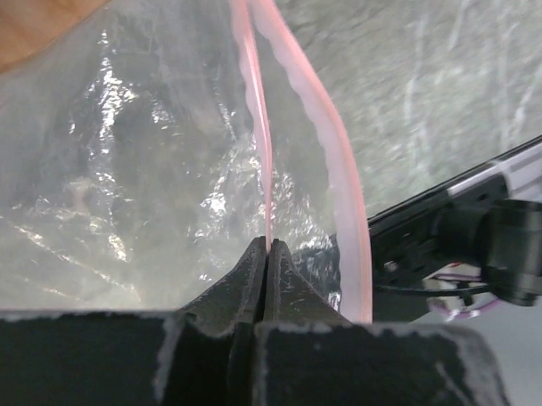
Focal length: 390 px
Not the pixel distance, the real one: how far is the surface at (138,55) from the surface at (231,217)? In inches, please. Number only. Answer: 6.2
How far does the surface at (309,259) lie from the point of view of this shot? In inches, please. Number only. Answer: 15.1
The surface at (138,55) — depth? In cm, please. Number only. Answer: 32.1
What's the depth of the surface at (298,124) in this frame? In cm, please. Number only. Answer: 36.9
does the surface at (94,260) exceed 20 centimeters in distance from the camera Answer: yes
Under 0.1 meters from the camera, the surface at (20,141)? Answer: no
